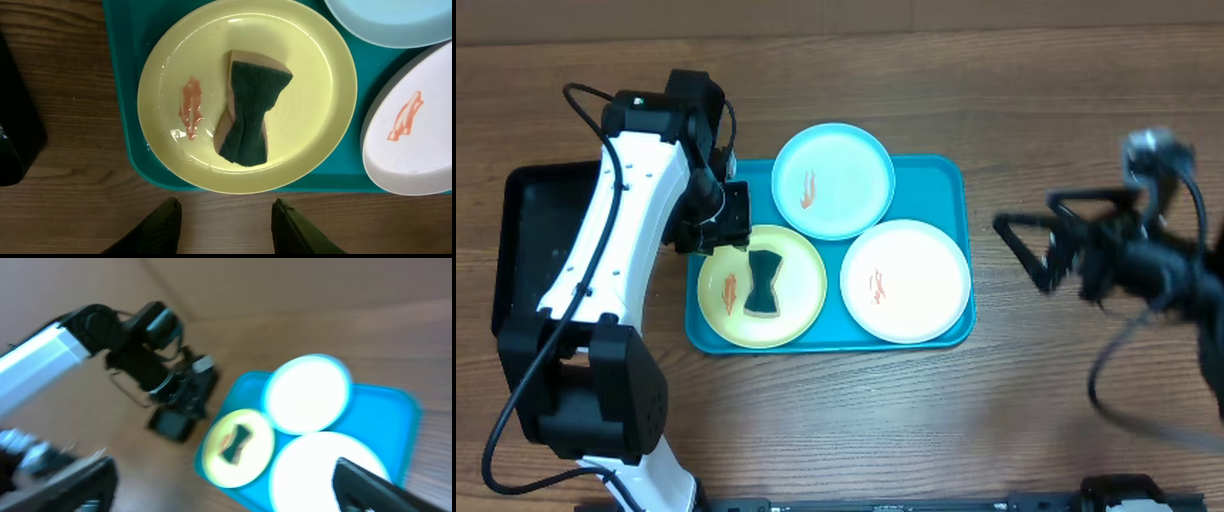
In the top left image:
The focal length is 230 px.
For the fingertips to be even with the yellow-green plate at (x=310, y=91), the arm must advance 0.13m.
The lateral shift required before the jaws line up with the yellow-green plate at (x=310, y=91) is 0.08m to the right.
